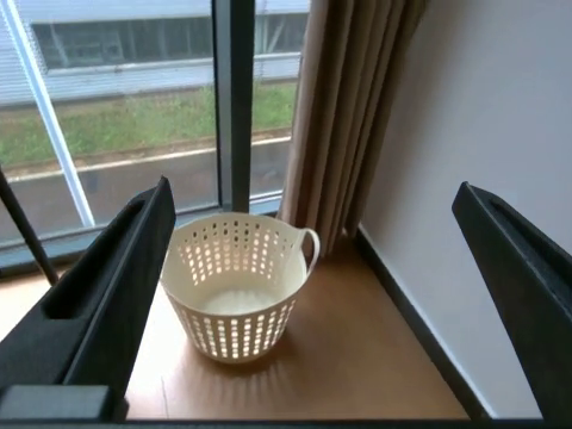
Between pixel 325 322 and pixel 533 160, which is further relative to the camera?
pixel 325 322

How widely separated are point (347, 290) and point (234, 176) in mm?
575

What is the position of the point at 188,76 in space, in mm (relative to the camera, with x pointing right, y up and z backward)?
(-304, 435, -1214)

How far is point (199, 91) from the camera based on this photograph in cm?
126.3

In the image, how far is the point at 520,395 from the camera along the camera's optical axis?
37.67 inches

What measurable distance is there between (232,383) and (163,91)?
920mm

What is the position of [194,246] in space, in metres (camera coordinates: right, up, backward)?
(-0.294, -0.103, -1.257)

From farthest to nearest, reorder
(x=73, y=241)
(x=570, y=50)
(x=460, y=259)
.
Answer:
(x=73, y=241) > (x=460, y=259) > (x=570, y=50)

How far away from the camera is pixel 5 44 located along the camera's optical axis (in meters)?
0.965

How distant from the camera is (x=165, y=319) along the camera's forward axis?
1241 millimetres

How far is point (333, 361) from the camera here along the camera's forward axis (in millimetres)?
1204

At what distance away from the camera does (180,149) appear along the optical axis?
1402mm

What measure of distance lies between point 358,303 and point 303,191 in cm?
44.3

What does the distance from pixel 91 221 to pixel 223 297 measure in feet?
1.960

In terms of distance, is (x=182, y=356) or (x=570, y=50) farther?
(x=182, y=356)

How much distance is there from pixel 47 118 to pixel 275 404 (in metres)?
1.081

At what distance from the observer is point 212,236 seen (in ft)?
4.166

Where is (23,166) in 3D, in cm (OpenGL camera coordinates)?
(-85.0, 15.7, -124.0)

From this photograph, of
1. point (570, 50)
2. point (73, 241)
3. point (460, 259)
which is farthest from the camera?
point (73, 241)

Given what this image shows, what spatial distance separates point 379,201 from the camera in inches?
54.24

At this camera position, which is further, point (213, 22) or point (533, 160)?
point (213, 22)

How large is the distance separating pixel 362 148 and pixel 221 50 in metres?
0.523

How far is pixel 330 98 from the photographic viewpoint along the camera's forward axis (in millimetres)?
1052
